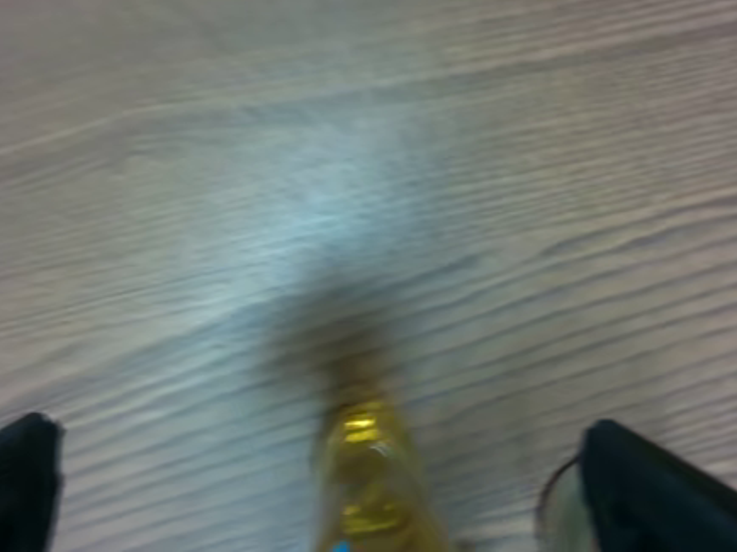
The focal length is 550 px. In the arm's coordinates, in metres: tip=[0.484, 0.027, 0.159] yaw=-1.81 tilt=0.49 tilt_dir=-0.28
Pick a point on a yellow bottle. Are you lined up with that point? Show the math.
Yellow bottle: at (379, 518)
Going straight down, the gripper lands at: (328, 337)
Gap right in the picture ≈ 0.017 m
Gap up in the picture ≈ -0.052 m
Picture right, in the arm's axes = (cos(yaw), sin(yaw)) = (cos(-1.81), sin(-1.81)) = (-0.237, -0.972)
Picture up, in the arm's axes = (-sin(yaw), cos(yaw)) = (0.972, -0.237)
Move = gap right × picture right + gap up × picture up = 0.017 × (-0.237, -0.972) + (-0.052) × (0.972, -0.237) = (-0.055, -0.004) m
New position = tip + move = (0.484, 0.027) + (-0.055, -0.004) = (0.429, 0.023) m
Length of the move = √((-0.055)² + (-0.004)²) = 0.055 m
Lined up (within 0.02 m)? 0.055 ≥ 0.02, so no
